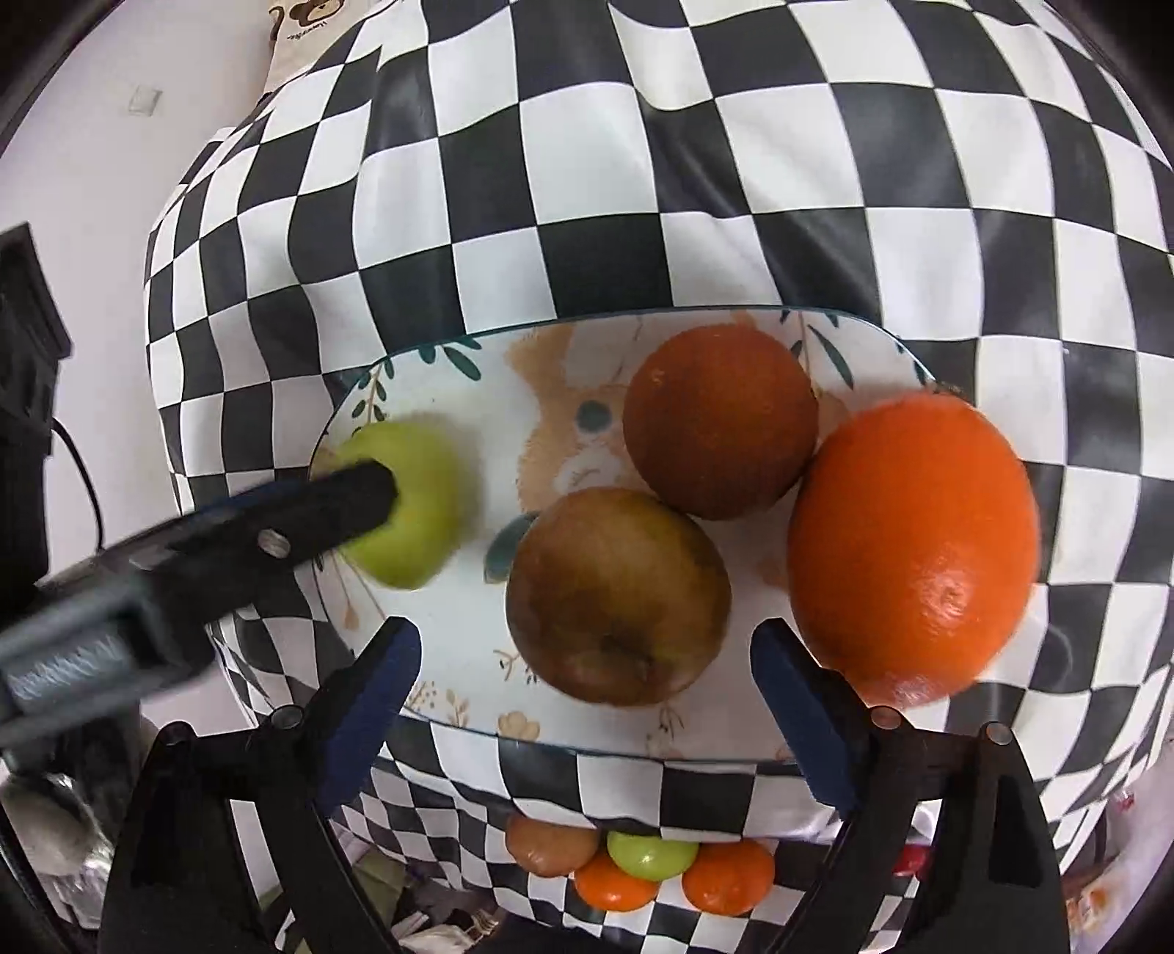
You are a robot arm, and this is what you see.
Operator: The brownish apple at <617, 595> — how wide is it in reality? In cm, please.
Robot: 6.3 centimeters.
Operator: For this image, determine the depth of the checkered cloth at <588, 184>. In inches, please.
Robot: 4.4 inches.
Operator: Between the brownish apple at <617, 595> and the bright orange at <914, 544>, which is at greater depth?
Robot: The brownish apple.
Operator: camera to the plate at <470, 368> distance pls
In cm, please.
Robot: 16.1 centimeters.
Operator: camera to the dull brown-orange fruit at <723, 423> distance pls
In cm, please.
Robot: 10.2 centimeters.
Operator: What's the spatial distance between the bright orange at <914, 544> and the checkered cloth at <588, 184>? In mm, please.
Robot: 129 millimeters.
